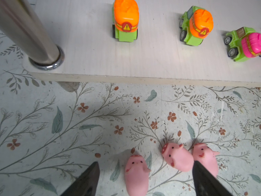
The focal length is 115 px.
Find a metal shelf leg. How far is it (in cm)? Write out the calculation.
Position in the image: (26, 35)
Edge pixels: (12, 41), (37, 16)
Apparent size = sqrt((37 - 12)**2 + (41 - 16)**2) = 35 px
Real size ~ 2.5 cm
Depth = focal length * real size / apparent size = 115 * 2.5 / 35 = 8.2 cm
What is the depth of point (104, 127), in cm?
17.3
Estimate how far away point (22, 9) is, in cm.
7.6
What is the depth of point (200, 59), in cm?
16.7
